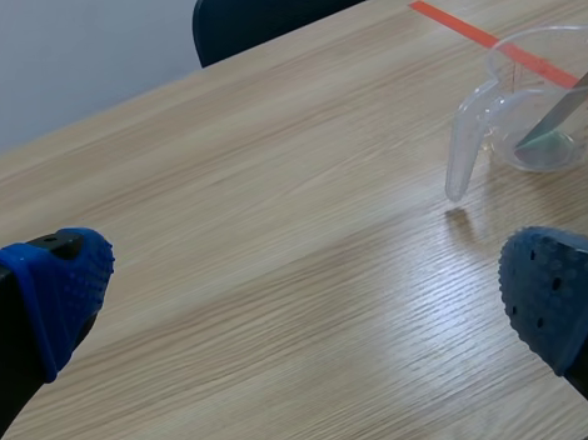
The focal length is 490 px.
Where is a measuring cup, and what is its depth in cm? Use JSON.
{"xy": [534, 66], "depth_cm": 40.1}
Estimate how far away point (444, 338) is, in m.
0.33
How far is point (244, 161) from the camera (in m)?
0.52
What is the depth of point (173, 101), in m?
0.64
